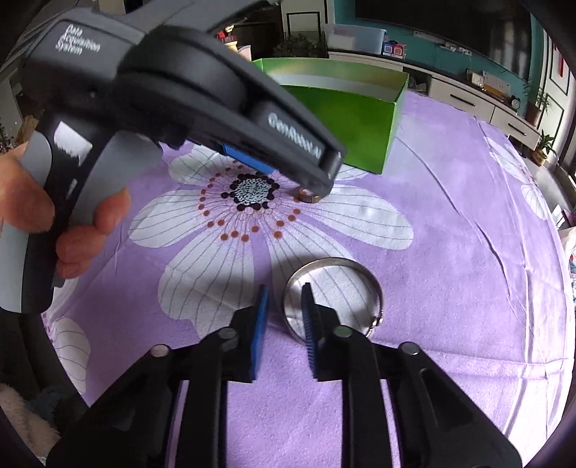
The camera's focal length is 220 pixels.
[request] How far is the spot at pixel (278, 349) from me, looking through this camera?
A: 111 millimeters
B: 173 millimeters
[reply] A: 111 millimeters
[request] How far is the spot at pixel (345, 97) from me, looking through this camera?
A: 307 millimeters
B: 149 millimeters
[reply] B: 149 millimeters
[request] How far is the spot at pixel (309, 120) from me, looking through this camera?
A: 131 millimeters
B: 68 millimeters
C: 253 millimeters
[reply] B: 68 millimeters
